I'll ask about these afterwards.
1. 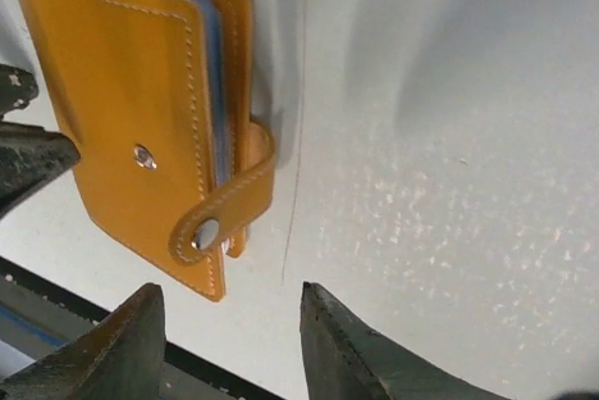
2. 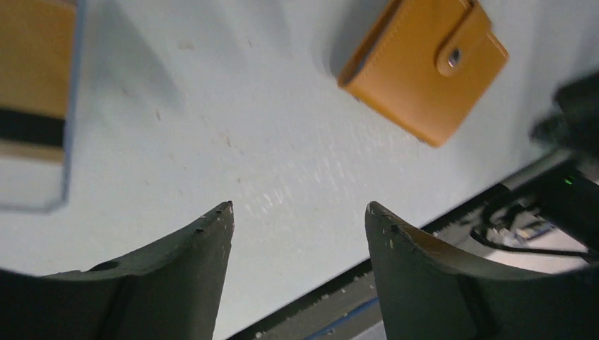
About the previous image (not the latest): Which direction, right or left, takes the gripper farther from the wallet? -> right
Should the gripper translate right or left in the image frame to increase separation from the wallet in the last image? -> left
